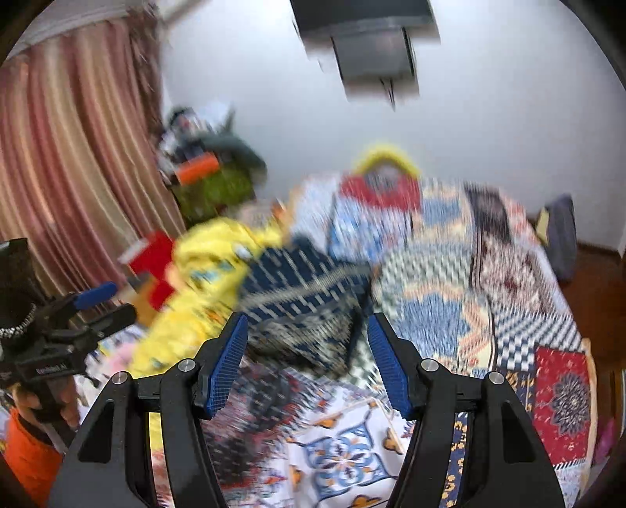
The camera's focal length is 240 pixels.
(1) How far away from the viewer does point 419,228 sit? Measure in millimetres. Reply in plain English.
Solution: Point 419,228 is at a depth of 556mm.
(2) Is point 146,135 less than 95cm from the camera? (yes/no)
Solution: No
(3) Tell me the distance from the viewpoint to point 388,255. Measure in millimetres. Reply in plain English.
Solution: From where the picture was taken, point 388,255 is about 519mm away.
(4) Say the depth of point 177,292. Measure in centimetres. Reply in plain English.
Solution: Measured from the camera, point 177,292 is 57.6cm away.
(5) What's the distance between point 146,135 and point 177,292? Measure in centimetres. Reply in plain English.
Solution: Point 146,135 and point 177,292 are 161.2cm apart.
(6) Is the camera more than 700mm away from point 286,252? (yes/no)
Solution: No
